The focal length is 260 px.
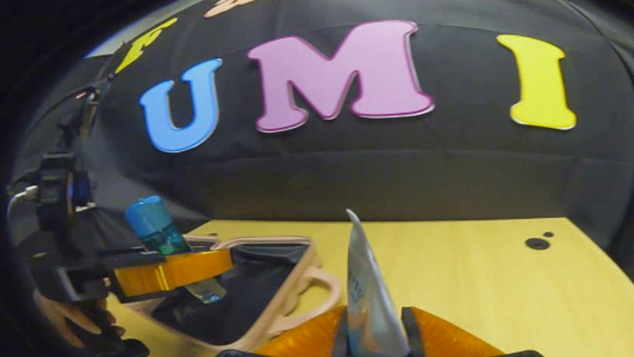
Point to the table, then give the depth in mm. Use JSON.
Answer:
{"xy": [497, 296], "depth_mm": 262}

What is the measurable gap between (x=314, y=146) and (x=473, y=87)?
0.36 metres

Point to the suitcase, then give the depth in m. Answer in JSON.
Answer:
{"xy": [264, 296], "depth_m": 0.363}

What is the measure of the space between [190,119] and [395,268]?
25.45 inches

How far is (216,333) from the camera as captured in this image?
276 millimetres

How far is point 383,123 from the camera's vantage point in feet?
1.57

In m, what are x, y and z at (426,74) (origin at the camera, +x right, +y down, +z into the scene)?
(0.195, -0.239, 0.416)

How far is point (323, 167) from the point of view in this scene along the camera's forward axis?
1.846ft

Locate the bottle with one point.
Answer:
[167,238]

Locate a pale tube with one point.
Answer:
[365, 296]

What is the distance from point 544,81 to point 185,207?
1.03 m

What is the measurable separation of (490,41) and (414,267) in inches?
21.44

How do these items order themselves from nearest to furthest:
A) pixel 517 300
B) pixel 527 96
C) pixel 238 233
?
pixel 517 300
pixel 527 96
pixel 238 233

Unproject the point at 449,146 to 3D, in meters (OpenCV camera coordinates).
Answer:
(0.263, -0.083, 0.455)

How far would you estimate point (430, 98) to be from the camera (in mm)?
430

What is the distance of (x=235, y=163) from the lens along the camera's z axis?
62.6cm

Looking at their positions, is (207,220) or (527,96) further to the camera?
(207,220)

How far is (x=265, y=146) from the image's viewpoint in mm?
579

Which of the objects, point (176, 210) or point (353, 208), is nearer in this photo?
point (353, 208)

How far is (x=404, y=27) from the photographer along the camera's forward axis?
395 millimetres

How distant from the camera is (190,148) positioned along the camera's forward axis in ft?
2.09
